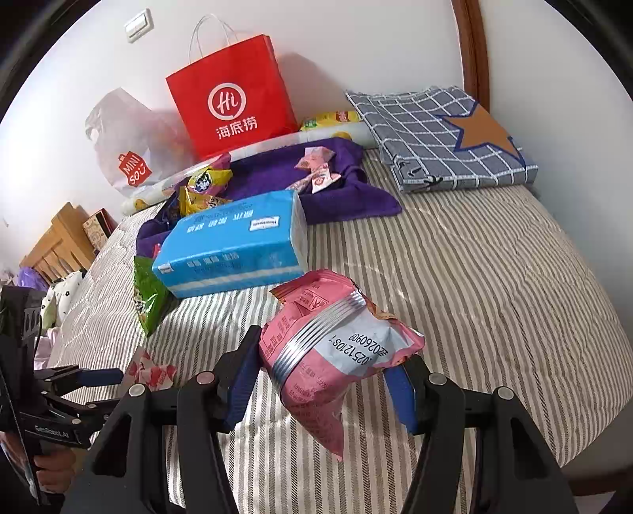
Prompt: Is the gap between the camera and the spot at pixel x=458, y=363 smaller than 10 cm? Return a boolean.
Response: False

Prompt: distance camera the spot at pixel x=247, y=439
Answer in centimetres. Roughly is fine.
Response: 14 cm

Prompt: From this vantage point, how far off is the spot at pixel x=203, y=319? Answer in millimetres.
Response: 221 mm

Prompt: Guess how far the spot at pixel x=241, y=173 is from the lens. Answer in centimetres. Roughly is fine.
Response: 43 cm

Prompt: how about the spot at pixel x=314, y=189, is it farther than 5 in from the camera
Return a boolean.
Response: True

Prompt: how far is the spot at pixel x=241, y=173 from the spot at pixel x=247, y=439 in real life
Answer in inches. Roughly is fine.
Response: 17 in

